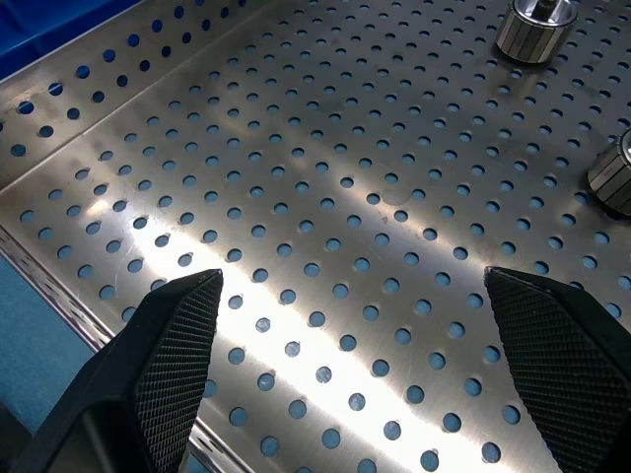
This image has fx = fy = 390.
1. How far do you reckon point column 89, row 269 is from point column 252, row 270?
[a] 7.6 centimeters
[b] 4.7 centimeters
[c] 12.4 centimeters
[a] 7.6 centimeters
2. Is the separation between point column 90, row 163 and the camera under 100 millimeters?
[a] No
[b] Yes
[a] No
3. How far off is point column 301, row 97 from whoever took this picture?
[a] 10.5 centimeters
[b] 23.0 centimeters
[b] 23.0 centimeters
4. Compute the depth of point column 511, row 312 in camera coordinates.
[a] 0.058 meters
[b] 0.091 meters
[b] 0.091 meters
